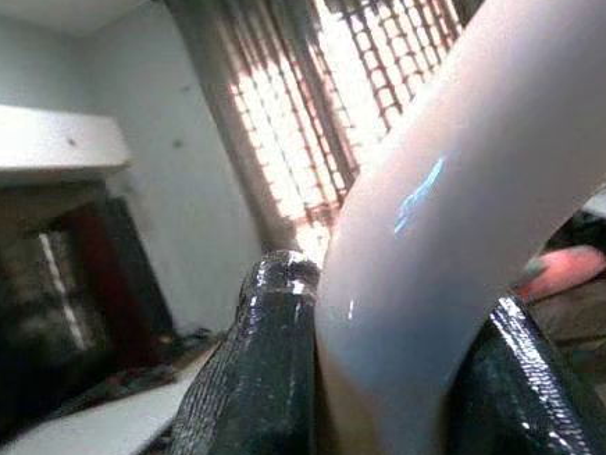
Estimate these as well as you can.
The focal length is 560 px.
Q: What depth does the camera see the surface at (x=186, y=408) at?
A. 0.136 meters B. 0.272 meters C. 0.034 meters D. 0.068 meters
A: D
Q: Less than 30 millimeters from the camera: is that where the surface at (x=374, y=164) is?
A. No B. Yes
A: A
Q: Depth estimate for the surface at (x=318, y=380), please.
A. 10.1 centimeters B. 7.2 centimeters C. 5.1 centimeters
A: B
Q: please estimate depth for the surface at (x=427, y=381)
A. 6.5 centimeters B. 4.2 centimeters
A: A
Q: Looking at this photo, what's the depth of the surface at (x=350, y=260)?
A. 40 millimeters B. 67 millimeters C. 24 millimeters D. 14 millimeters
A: B
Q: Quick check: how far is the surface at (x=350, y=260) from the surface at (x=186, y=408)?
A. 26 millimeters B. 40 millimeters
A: A
